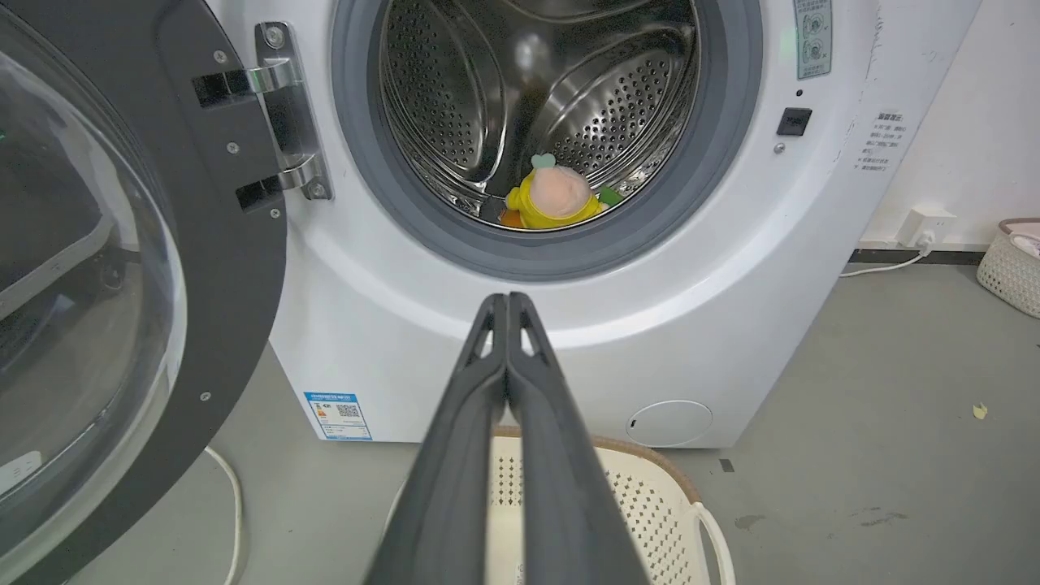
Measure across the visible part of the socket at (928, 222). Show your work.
True size ≈ 10.9 cm
Edge pixels: (913, 247), (938, 207)
Size in pixels = √((938 - 913)² + (247 - 207)²) = 47 px
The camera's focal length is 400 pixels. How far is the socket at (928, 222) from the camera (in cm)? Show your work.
Depth = focal length × true size / size in pixels = 400 × 10.9 / 47 = 92.8 cm
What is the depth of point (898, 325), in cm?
81.5
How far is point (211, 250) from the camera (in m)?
0.280
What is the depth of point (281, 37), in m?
0.292
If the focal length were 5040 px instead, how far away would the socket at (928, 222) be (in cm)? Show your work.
Depth = focal length × true size / size in pixels = 5040 × 10.9 / 47 = 1168.9 cm
